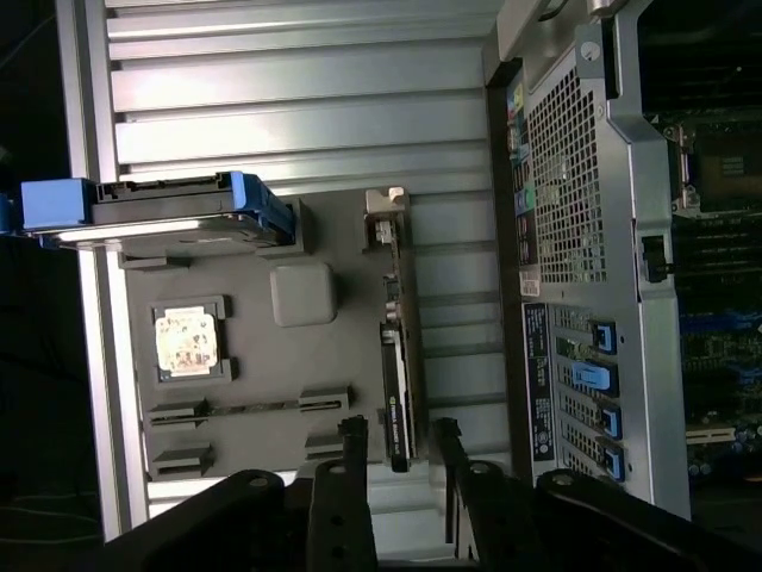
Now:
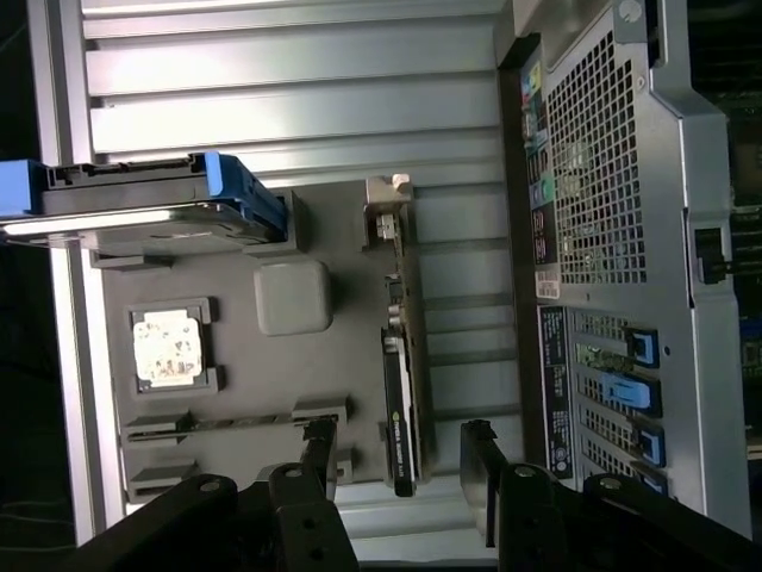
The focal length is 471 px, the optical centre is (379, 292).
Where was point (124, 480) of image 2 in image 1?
[146, 462]
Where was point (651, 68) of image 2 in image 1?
[608, 99]
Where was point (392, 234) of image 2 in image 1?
[389, 238]
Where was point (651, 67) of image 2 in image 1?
[608, 98]
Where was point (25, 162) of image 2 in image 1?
[79, 181]
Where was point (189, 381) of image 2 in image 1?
[206, 371]
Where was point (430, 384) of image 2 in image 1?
[424, 374]
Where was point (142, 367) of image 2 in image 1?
[163, 358]
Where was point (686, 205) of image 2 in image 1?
[634, 216]
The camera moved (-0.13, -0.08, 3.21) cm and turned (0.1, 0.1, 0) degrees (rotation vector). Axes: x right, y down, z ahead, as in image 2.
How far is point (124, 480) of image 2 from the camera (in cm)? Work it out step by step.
Match in image 1: (146, 462)
Lens distortion: small
Corrected for the turn = (146, 462) rotated by (-0.1, -0.1, 0) degrees = (145, 463)
Parallax in x = 145 - 124 = 21 px
Pixels from centre = 145 - 379 = -234 px
Depth = (focal length * move right - pixels from centre * move ahead) / parallax = (471 * (-0.13) - (-234) * 3.21) / 21 = (-61.23 - (-751.14)) / 21 = 689.91 / 21 = 32.9 cm
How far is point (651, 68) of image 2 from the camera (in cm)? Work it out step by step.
Match in image 1: (608, 99)
Lens distortion: small
Corrected for the turn = (608, 99) rotated by (-0.1, -0.1, 0) degrees = (607, 100)
Parallax in x = 607 - 651 = -44 px
Pixels from centre = 607 - 379 = 228 px
Depth = (focal length * move right - pixels from centre * move ahead) / parallax = (471 * (-0.13) - 228 * 3.21) / (-44) = (-61.23 - 731.88) / (-44) = -793.11 / (-44) = 18.0 cm
